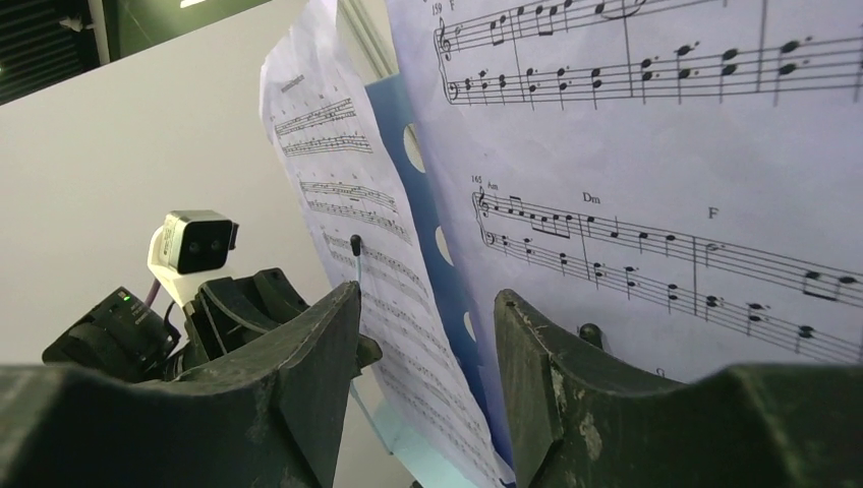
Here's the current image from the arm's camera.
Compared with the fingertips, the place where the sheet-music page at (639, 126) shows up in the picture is higher.
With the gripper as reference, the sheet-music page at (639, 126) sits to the right.
